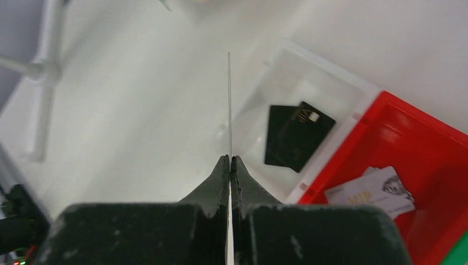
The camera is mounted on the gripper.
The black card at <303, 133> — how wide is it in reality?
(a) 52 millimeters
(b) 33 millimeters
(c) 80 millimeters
a
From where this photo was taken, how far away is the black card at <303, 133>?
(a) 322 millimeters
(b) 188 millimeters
a
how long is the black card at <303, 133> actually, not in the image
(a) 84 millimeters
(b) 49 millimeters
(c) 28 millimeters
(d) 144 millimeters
a
